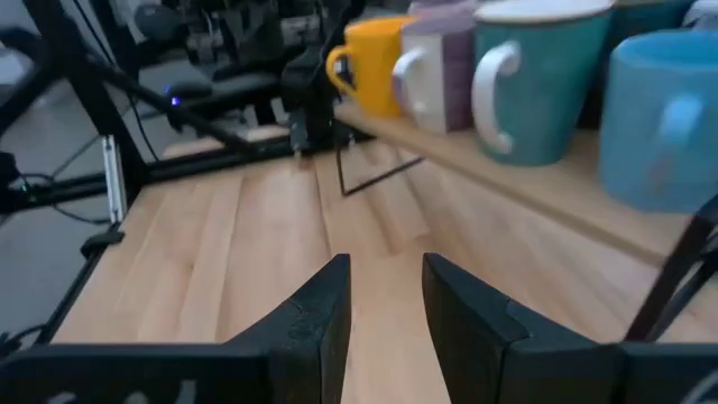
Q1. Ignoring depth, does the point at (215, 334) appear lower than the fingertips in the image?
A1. Yes

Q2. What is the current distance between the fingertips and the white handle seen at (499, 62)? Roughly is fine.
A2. About 21 cm

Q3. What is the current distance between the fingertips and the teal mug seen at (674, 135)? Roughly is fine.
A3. About 18 cm

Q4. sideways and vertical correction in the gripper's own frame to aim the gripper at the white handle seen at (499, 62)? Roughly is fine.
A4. Right: 9 cm / up: 6 cm

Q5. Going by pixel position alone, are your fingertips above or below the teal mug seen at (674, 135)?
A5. Below

